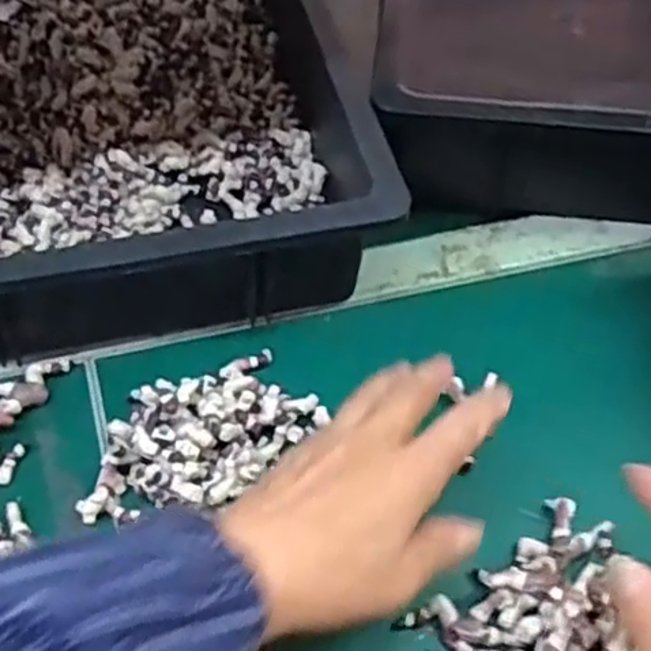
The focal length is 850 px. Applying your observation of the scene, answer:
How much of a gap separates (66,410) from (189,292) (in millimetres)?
130

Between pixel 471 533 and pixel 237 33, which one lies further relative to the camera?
pixel 237 33

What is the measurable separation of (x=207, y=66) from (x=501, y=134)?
0.223m

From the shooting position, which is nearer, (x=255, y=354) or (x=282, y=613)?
(x=282, y=613)

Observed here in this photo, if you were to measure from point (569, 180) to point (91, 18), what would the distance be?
347mm

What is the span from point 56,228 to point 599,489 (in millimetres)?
345

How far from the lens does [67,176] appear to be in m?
0.561

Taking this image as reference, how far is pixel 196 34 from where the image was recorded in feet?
2.089

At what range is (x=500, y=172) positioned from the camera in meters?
0.556

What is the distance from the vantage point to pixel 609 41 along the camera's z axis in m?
0.676

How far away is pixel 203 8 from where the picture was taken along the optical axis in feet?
2.117

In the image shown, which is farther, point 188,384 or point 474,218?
point 474,218

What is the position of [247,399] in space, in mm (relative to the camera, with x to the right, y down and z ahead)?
(-44, 42, 473)

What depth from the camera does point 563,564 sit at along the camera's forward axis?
1.406 feet

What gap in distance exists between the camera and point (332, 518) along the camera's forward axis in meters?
0.323

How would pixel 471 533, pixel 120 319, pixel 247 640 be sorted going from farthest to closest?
pixel 120 319
pixel 471 533
pixel 247 640

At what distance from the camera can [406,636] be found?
418 millimetres

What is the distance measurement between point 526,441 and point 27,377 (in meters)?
0.286

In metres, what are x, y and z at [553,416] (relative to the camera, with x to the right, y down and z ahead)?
(0.128, 0.052, 0.491)

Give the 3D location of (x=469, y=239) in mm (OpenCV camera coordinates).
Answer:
(92, -55, 575)

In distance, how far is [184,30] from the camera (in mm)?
633

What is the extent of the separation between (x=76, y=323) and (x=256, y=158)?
0.166 m

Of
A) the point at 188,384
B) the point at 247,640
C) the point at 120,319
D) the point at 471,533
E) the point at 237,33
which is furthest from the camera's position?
the point at 237,33
